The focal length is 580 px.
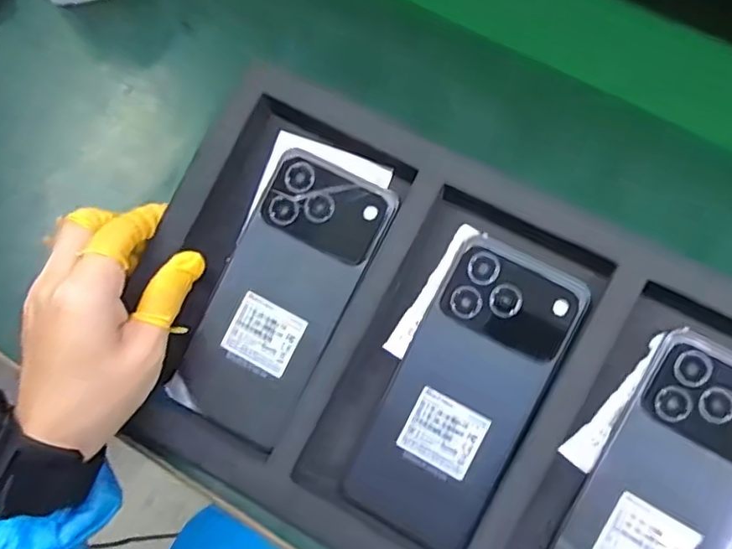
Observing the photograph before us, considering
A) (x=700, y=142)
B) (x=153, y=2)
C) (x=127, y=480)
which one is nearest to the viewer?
(x=700, y=142)

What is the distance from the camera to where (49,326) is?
0.977 ft

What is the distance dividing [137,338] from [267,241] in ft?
0.28

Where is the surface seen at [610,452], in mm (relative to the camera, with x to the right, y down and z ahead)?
(126, 91, 288)

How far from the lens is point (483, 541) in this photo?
0.29 m

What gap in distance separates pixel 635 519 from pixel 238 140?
29.1cm

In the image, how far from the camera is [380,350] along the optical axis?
0.33 m

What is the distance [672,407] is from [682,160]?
225 mm

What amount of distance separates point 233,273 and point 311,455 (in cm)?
11.2

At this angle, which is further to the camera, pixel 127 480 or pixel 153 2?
pixel 127 480

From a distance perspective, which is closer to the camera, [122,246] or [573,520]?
[573,520]

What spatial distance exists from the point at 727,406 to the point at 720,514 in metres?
0.05

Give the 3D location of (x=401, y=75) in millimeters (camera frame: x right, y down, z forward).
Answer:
(29, -156, 454)

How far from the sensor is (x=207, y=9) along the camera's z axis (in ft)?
1.60

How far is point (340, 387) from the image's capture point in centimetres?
32.2

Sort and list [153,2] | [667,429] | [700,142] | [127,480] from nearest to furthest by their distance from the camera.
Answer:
[667,429], [700,142], [153,2], [127,480]

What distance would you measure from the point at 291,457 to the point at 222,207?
0.15 metres

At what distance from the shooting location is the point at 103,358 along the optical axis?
0.30 meters

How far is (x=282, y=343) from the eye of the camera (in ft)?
1.09

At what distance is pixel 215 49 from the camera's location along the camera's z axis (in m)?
0.49

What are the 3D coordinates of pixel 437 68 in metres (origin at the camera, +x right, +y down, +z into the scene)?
(0.057, -0.161, 0.449)

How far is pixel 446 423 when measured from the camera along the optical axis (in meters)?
0.31
